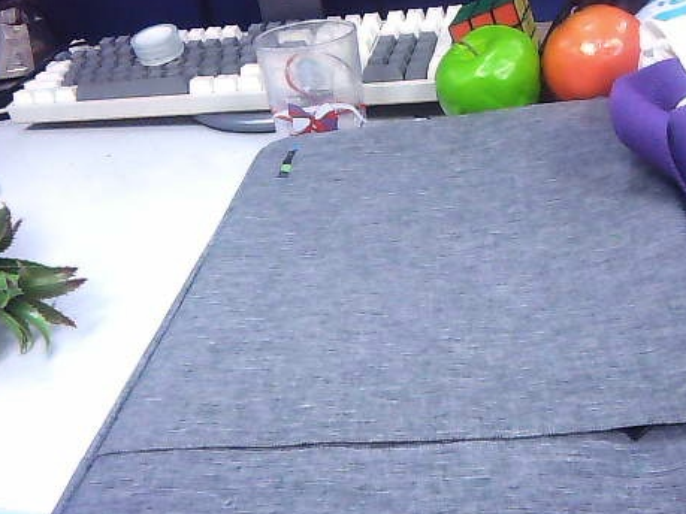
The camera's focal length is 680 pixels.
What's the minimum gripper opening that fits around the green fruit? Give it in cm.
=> Approximately 8.0 cm
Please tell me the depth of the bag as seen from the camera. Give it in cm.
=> Approximately 32.0 cm
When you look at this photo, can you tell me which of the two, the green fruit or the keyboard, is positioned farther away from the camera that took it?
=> The keyboard
